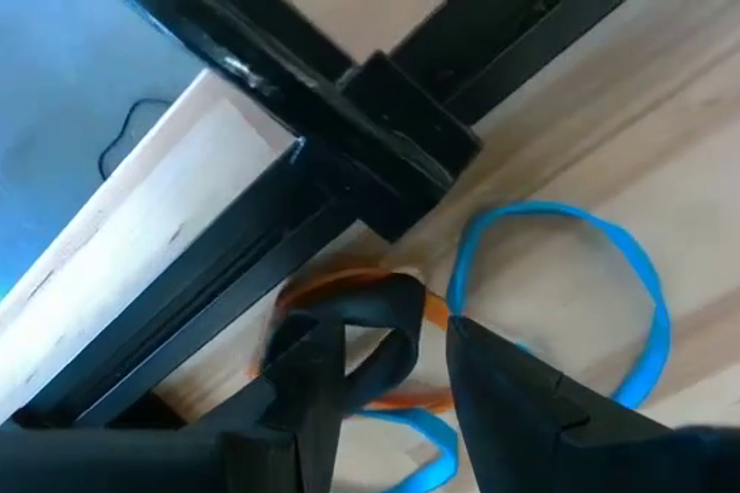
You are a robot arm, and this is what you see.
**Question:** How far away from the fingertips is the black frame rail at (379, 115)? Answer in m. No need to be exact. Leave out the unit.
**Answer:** 0.05

